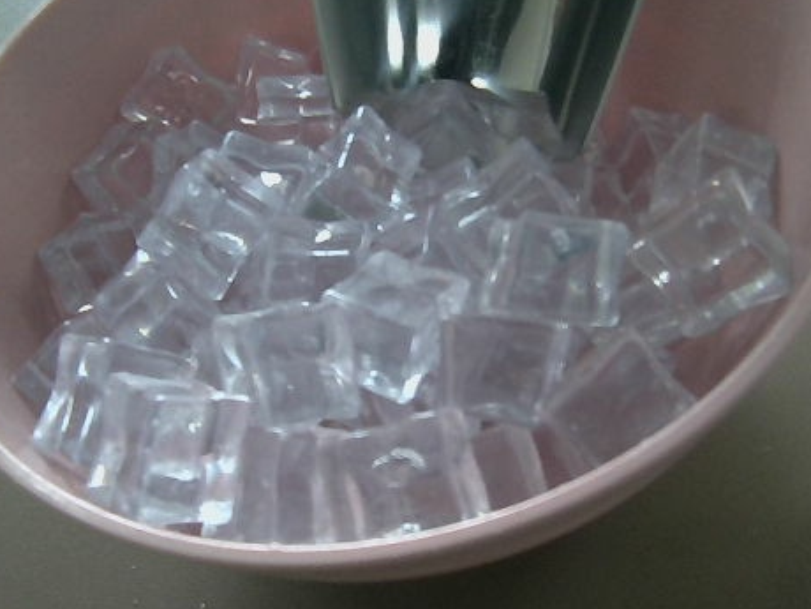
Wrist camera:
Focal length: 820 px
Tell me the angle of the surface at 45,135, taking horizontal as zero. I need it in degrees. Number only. 73
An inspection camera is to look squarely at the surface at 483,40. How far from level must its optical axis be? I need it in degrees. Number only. 17
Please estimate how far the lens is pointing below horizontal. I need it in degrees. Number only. 55
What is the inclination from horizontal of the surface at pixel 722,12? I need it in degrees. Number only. 72
